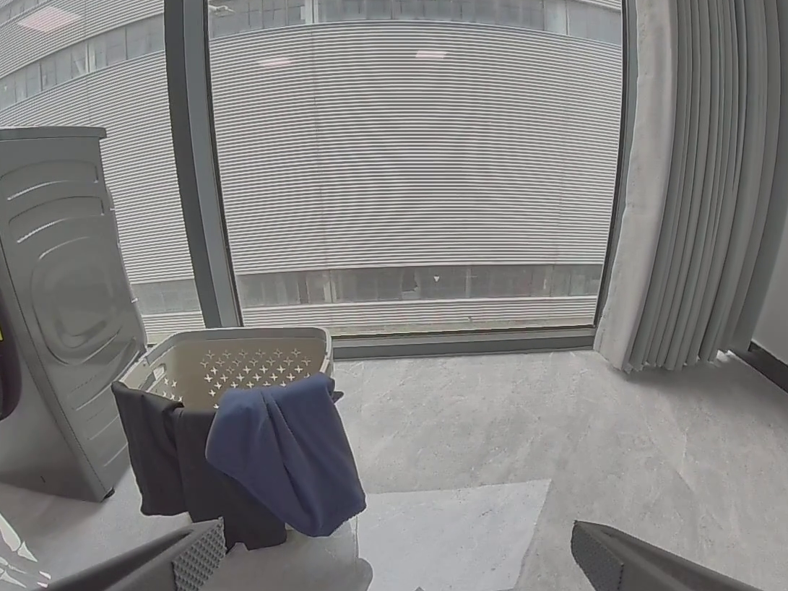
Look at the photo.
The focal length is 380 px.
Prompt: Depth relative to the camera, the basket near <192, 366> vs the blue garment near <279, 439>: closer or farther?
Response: farther

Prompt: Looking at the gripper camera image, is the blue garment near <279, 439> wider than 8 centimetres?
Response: yes

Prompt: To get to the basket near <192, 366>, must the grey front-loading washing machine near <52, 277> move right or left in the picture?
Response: right

